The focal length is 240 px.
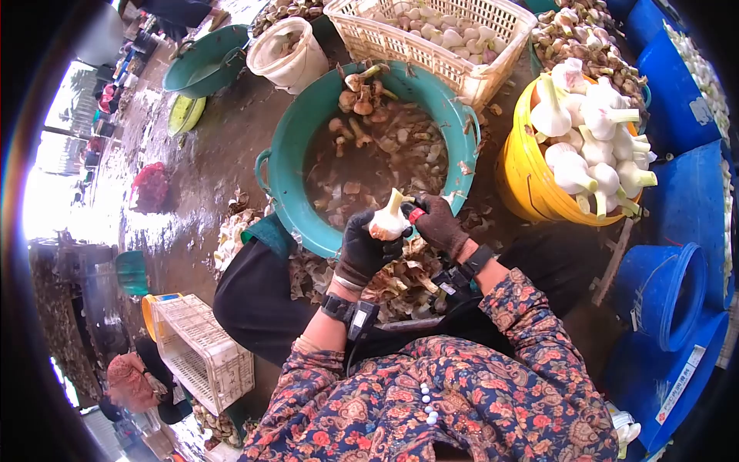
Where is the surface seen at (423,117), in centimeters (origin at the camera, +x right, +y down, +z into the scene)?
(9.8, -34.0, 62.8)

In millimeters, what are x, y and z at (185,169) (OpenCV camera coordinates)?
(-1161, -367, 942)

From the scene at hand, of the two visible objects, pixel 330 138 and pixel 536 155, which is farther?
pixel 330 138

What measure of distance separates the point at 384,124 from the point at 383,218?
402 millimetres

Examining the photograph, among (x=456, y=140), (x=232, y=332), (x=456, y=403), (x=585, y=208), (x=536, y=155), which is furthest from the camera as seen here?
(x=456, y=140)

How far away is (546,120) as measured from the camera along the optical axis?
264mm

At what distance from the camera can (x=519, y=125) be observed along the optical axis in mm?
330

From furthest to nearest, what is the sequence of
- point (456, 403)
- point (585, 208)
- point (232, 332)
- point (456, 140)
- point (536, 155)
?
point (456, 140) → point (232, 332) → point (536, 155) → point (585, 208) → point (456, 403)

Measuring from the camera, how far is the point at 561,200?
0.307 meters

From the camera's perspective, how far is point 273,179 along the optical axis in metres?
0.600

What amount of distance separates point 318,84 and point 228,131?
0.654 metres

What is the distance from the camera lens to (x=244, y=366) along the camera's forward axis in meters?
0.790

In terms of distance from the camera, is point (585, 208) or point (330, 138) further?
point (330, 138)

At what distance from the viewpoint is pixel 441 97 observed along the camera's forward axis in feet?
1.715

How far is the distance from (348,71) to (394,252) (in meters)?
0.524

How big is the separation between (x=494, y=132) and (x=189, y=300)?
1.525 meters

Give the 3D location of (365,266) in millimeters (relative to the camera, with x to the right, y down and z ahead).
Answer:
(-40, 54, 386)

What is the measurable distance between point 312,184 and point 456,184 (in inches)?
16.27

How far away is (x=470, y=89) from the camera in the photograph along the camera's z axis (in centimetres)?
47.9

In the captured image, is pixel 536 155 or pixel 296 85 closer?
pixel 536 155

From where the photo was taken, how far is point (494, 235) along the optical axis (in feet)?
2.182

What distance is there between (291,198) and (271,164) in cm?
11.5

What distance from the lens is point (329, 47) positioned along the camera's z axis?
29.41 inches
